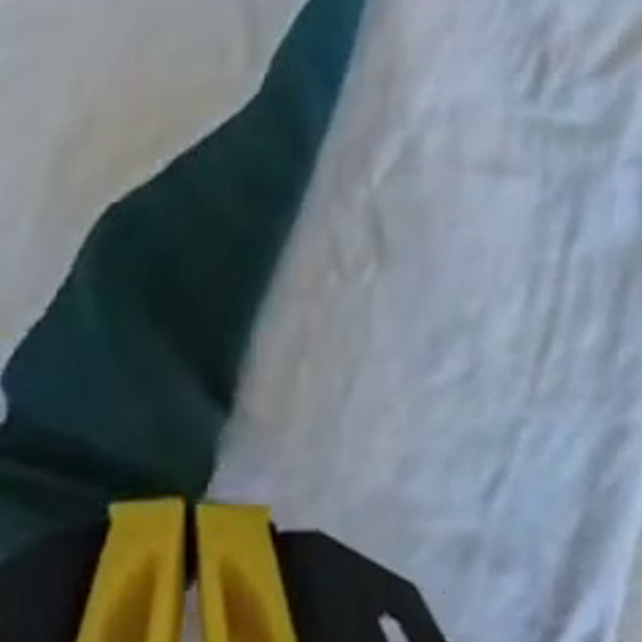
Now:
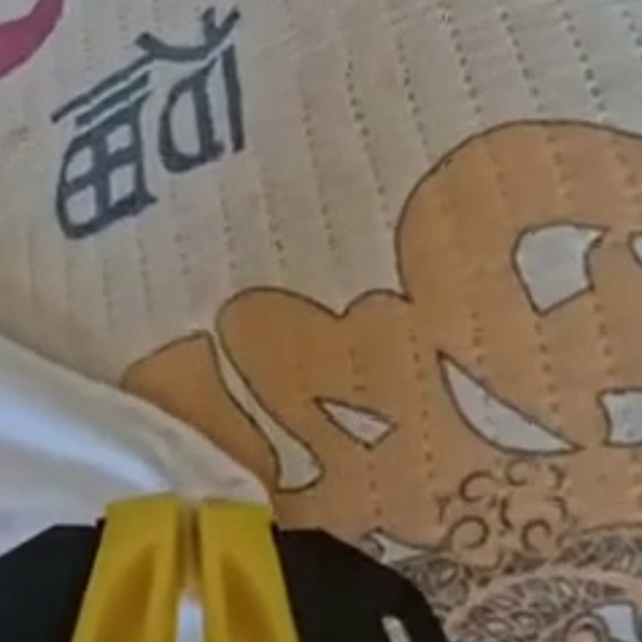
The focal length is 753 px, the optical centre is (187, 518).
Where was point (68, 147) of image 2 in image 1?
out of view
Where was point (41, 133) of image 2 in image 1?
out of view
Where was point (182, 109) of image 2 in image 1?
out of view
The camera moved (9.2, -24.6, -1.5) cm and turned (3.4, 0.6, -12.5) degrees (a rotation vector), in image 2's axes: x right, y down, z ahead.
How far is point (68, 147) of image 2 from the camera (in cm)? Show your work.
Match in image 1: out of view, so can't triangulate
Estimated depth ≈ 24.0 cm
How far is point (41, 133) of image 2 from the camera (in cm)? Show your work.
Match in image 1: out of view, so can't triangulate
Estimated depth ≈ 24.8 cm
